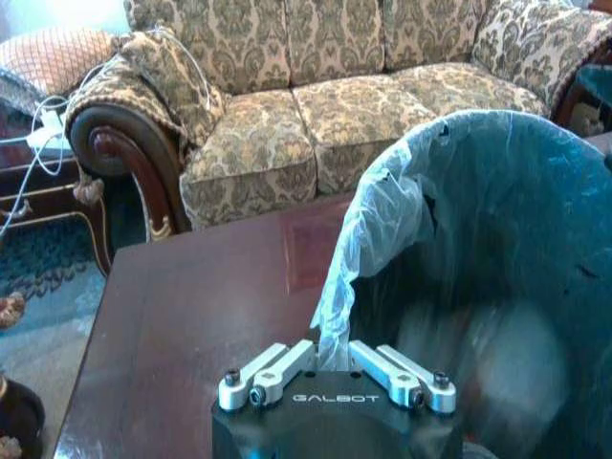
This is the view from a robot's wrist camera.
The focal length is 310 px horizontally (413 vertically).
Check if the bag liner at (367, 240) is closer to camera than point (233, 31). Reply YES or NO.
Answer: YES
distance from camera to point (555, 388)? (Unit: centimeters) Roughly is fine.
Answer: About 26 cm from the camera.
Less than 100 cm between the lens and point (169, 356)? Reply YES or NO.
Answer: YES
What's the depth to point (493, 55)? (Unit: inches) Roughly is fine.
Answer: Depth: 64 in.
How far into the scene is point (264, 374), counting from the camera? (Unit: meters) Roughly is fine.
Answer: It's about 0.13 m away.
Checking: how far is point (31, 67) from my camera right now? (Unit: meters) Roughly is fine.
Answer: Looks like 1.24 m.
